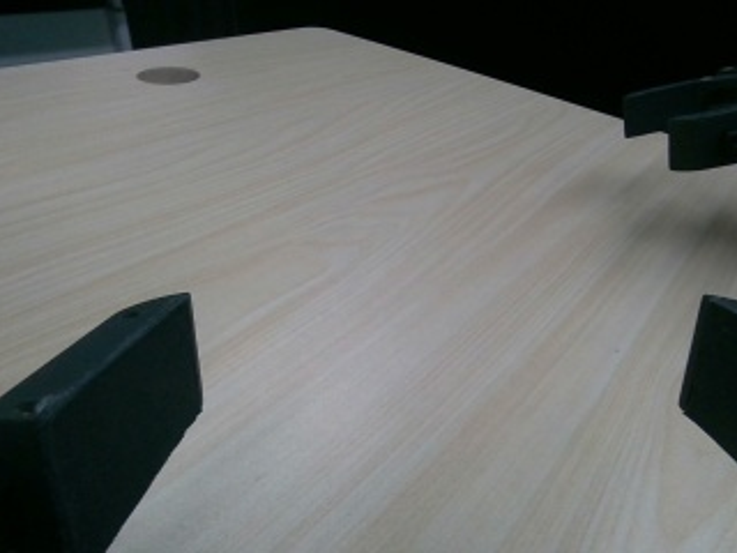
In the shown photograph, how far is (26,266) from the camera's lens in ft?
0.781

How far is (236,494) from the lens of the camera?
154 millimetres

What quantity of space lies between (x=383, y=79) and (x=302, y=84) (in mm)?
78

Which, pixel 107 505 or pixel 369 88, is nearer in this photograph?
pixel 107 505

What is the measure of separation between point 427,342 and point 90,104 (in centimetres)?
34.9

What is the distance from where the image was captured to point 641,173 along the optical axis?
0.338m

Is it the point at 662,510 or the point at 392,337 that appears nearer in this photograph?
the point at 662,510

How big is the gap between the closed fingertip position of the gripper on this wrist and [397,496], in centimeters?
7.3

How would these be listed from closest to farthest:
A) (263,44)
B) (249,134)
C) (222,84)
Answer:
(249,134) < (222,84) < (263,44)

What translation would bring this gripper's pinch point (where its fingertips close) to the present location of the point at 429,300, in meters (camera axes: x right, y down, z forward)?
(0.012, 0.003, 0.113)

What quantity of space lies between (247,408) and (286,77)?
1.244 ft

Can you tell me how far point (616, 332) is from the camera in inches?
8.19

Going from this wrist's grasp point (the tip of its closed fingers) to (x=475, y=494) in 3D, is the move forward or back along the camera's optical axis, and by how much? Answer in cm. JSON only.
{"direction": "forward", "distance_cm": 4.1}

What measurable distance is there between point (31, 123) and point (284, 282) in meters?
0.267

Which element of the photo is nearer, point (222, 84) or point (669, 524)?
point (669, 524)

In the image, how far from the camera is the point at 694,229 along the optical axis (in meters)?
0.283

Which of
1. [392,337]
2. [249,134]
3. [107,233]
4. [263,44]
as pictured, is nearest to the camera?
[392,337]

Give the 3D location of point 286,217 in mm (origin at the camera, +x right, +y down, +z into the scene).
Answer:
(-44, -32, 277)

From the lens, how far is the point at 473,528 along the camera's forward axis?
0.146 metres

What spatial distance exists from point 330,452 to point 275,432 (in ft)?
0.068

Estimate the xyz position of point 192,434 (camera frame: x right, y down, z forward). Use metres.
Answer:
(-0.058, 0.053, 0.169)

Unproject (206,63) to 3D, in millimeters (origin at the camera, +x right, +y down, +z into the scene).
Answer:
(-159, -209, 498)

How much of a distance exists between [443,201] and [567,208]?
7.6 centimetres

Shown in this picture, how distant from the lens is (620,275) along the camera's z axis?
0.796ft

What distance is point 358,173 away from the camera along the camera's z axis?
32.1 centimetres

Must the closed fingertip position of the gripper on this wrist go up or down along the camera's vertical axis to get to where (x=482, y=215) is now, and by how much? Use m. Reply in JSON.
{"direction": "up", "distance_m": 0.043}

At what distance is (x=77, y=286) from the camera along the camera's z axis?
0.745 ft
